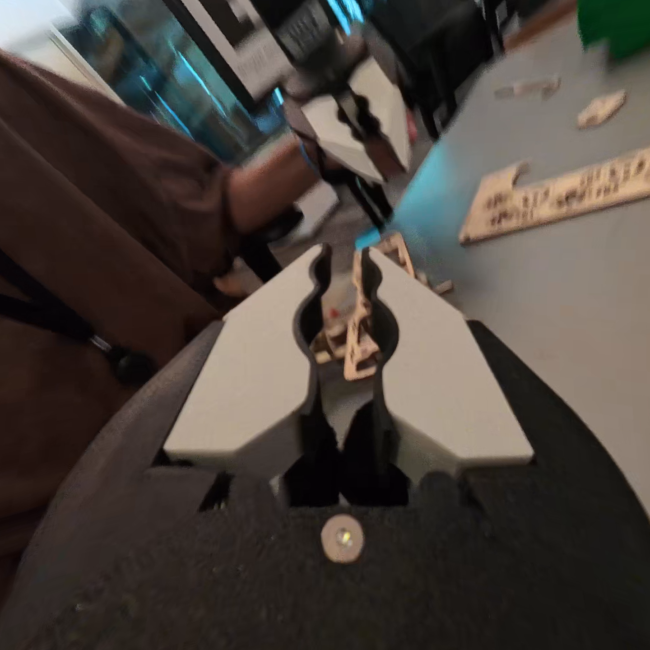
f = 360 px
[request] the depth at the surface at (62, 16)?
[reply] 2921 mm, roughly.
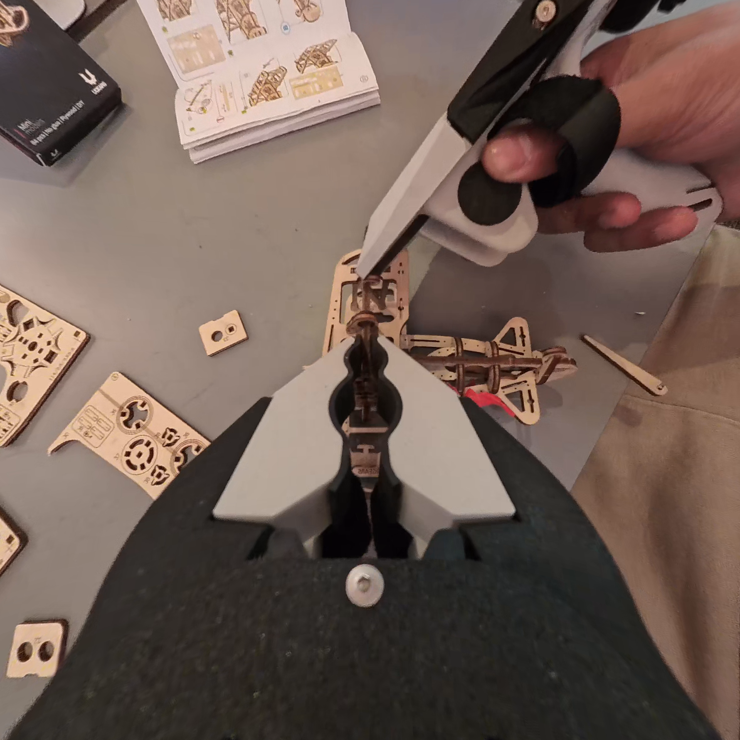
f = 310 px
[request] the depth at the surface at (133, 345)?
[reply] 223 mm, roughly.
